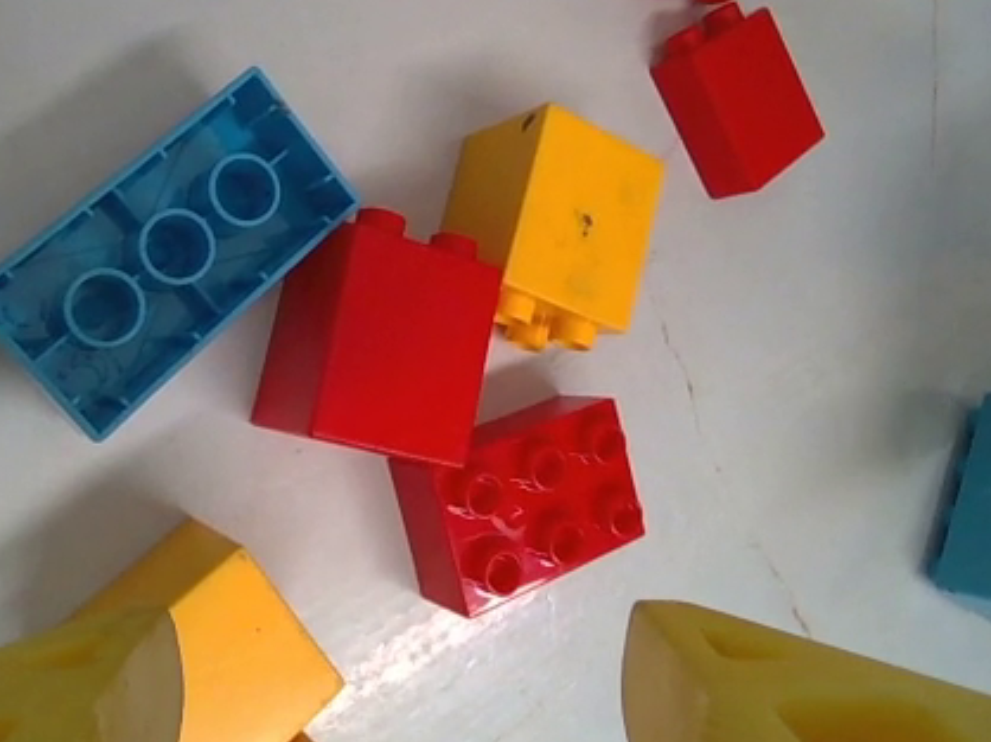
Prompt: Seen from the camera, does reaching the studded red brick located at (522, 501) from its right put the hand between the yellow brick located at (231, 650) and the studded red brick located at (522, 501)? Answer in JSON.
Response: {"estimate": "no"}

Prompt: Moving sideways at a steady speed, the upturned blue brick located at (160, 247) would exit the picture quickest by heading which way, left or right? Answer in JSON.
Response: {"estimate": "left"}

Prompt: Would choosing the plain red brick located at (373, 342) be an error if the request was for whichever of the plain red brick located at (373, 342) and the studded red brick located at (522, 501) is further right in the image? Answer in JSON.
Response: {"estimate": "yes"}

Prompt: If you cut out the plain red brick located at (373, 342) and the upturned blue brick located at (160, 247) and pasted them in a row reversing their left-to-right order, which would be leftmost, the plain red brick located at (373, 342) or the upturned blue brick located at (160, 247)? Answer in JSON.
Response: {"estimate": "the plain red brick"}

